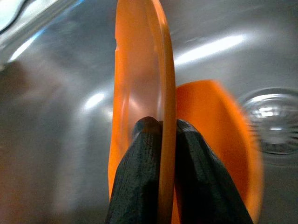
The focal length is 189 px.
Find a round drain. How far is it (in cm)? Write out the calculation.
Location: (274, 123)
Endpoints: (268, 88), (268, 153)
Apparent span = 153 − 88 = 65 px
Real span ≈ 8.8 cm
Distance from the camera = focal length × real span ÷ apparent span = 189 × 8.8 ÷ 65 = 25.6 cm
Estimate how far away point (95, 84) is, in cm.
35.8
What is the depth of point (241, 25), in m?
0.278
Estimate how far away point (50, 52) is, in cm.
29.5
